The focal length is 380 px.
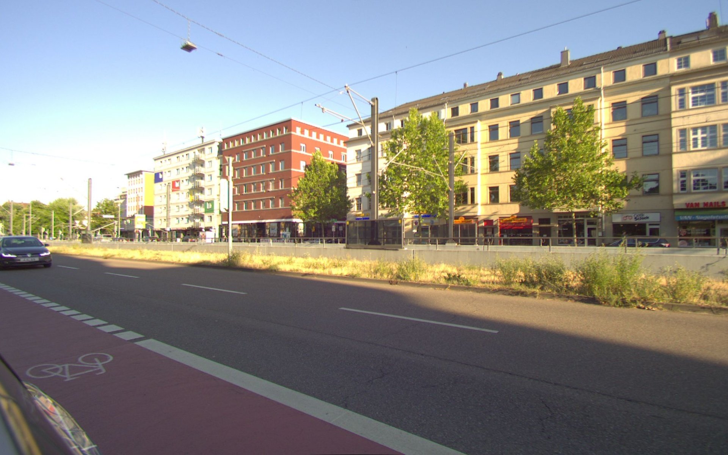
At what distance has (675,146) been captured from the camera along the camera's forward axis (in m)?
31.8

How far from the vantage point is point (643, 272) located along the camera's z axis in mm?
7452

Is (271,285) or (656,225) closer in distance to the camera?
(271,285)

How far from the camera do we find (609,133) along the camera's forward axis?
35305 mm

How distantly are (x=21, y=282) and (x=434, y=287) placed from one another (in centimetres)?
1315

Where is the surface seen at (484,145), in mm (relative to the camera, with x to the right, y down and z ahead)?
(14280, -8861, 42724)

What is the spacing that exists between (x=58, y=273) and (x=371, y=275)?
1298cm

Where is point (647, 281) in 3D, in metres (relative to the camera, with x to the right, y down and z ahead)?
(5.21, 0.98, 6.81)

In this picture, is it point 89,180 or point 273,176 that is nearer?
point 89,180

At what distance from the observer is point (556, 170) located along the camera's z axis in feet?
104

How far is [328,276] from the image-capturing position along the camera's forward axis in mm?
11390

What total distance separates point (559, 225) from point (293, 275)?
34.0m

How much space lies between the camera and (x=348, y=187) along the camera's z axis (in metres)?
55.3

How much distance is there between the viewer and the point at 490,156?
139ft

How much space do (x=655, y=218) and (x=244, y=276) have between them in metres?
36.1

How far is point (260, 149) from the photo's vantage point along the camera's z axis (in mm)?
68331

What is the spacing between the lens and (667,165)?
3261 cm

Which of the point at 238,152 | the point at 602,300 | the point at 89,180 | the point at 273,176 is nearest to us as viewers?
the point at 602,300

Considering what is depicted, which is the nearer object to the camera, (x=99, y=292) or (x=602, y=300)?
(x=602, y=300)

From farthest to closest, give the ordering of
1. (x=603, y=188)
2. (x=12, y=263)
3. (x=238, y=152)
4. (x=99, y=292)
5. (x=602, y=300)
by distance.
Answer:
1. (x=238, y=152)
2. (x=603, y=188)
3. (x=12, y=263)
4. (x=99, y=292)
5. (x=602, y=300)

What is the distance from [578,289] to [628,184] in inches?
1126

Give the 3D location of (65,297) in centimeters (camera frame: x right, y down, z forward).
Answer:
(-707, 166, 912)

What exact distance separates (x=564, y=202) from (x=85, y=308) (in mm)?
31271
